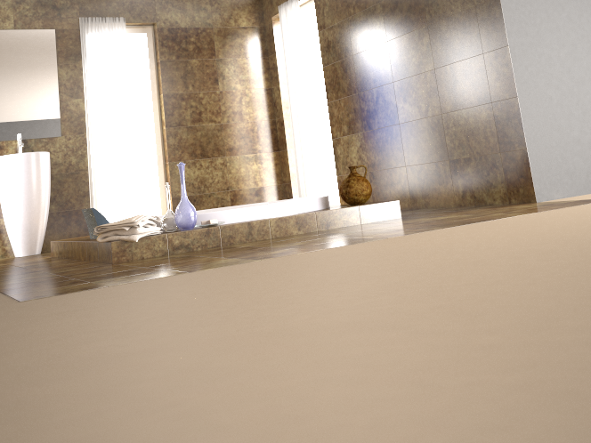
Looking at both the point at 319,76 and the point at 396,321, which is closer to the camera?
the point at 396,321

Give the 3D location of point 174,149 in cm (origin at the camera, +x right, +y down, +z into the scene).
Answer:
(-125, -73, 807)

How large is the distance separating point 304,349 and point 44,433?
0.49 m

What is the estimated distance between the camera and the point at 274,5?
27.1 feet

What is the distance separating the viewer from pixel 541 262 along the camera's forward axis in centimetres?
224

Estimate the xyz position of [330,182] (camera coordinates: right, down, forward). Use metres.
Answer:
(0.38, -0.41, 8.47)

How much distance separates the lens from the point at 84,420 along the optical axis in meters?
1.22

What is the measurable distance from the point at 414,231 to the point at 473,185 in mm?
1893

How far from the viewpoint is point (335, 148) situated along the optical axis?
7485mm

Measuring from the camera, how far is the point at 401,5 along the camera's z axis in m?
6.18

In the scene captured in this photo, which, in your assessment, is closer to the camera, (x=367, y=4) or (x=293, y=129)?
(x=367, y=4)

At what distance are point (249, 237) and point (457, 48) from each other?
215 cm

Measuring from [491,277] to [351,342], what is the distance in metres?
0.71

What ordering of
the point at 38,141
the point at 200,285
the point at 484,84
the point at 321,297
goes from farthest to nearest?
the point at 38,141 → the point at 484,84 → the point at 200,285 → the point at 321,297

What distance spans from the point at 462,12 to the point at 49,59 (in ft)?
13.7

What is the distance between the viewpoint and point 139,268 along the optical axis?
157 inches

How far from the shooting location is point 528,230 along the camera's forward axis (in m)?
3.27

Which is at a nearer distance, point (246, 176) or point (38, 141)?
point (38, 141)

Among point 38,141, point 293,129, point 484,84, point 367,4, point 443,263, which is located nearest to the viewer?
point 443,263

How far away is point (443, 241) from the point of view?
329cm

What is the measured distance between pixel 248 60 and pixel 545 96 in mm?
3997

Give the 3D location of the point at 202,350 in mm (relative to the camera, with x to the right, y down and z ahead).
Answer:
(-183, 244, 1635)

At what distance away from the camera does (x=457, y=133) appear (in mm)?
5826
